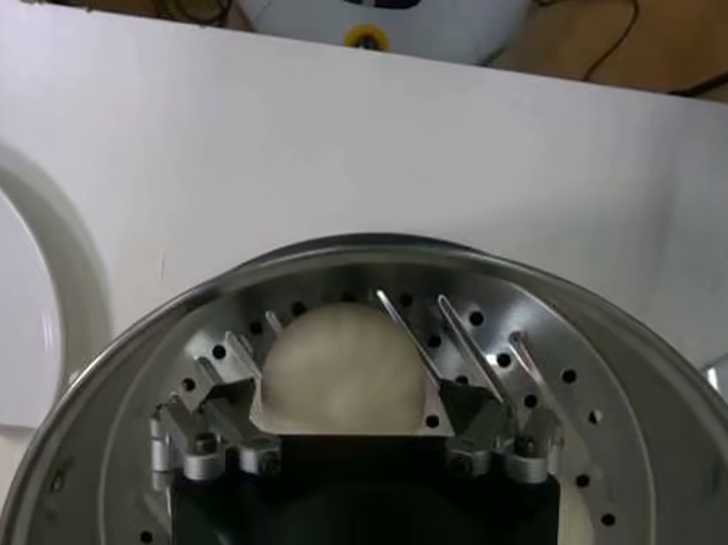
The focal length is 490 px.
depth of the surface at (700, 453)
The camera is 20.4 cm from the surface at (700, 453).
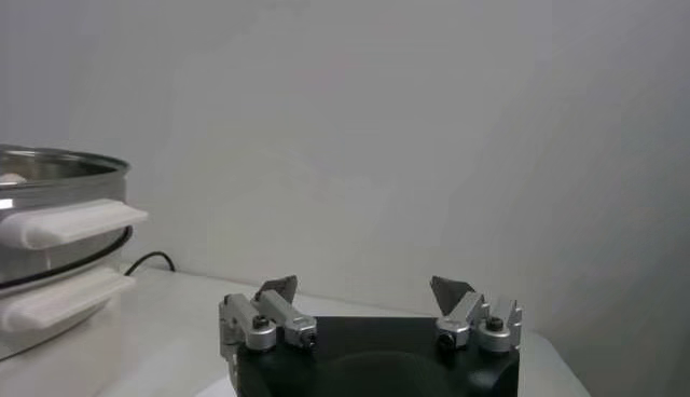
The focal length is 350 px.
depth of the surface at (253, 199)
The camera is 59.9 cm from the surface at (253, 199).
